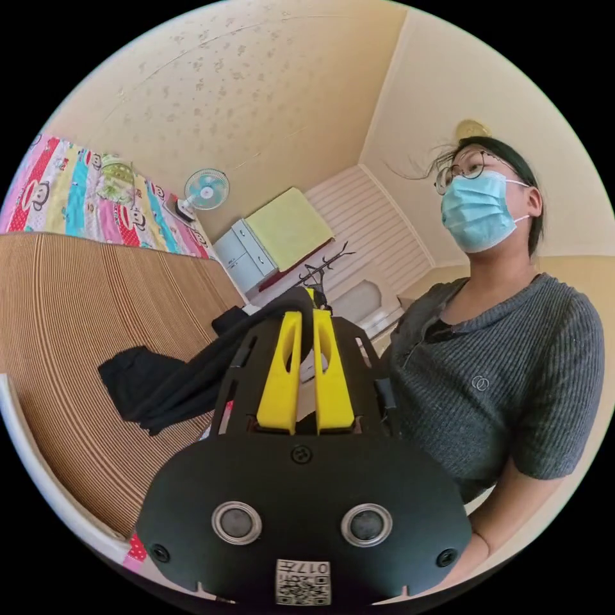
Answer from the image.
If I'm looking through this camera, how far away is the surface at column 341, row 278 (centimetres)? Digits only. 298.2
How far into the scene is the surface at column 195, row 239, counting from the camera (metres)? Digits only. 1.248
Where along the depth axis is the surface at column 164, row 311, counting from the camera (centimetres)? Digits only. 65.6
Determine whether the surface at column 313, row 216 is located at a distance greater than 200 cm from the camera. yes
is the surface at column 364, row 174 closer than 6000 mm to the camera yes
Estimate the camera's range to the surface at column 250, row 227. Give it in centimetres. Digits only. 244.8
